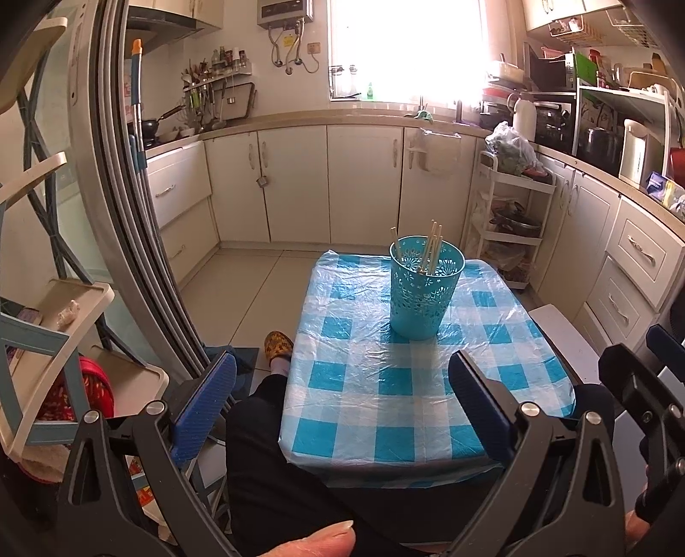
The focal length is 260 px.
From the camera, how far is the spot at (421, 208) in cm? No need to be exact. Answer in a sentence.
By my estimate, the spot at (421, 208) is 129 centimetres from the camera.
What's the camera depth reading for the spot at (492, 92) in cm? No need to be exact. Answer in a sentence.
The estimated depth of the spot at (492, 92) from the camera is 102 centimetres.
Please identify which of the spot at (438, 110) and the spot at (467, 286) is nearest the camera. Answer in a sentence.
Of the spot at (438, 110) and the spot at (467, 286), the camera is closer to the spot at (467, 286).
